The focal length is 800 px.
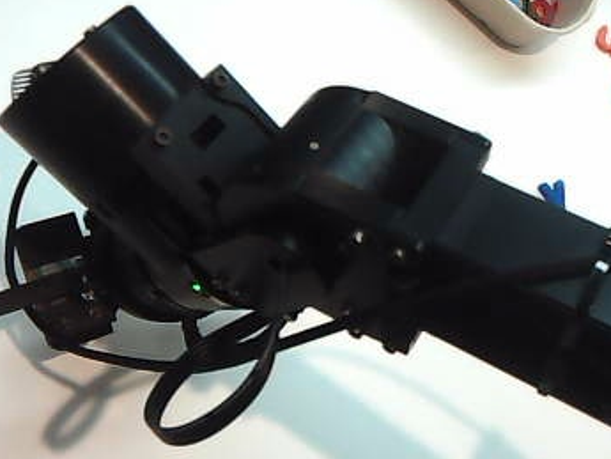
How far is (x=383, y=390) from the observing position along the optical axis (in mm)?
501

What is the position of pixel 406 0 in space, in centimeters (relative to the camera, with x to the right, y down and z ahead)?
(7.9, -18.0, 62.3)

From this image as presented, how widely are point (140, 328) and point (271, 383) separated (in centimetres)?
8.2

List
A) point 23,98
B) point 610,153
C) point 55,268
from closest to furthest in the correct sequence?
point 23,98 → point 55,268 → point 610,153

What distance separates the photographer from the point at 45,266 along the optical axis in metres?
0.372

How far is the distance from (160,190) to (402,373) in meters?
0.285

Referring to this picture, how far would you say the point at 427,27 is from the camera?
24.45 inches

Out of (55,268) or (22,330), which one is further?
(22,330)

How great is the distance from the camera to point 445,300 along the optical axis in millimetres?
222

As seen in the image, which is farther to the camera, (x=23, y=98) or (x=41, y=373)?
(x=41, y=373)

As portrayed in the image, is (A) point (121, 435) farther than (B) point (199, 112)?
Yes

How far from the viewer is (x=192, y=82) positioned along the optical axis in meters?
0.279

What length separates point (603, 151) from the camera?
63.5 cm

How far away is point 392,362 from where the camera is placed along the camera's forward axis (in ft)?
1.672

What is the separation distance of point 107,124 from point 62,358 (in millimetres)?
226

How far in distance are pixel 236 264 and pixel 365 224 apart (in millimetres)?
54

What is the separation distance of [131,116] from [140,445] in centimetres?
24.2

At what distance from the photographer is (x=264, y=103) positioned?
21.62 inches

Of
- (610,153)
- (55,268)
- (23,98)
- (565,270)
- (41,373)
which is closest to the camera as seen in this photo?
(565,270)

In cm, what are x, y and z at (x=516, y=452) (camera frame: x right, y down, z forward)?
(13.6, 14.5, 51.4)

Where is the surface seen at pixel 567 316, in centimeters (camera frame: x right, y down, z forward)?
(7.0, 2.3, 20.9)

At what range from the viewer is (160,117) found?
263 mm

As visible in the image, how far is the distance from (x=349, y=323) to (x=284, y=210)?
0.131ft
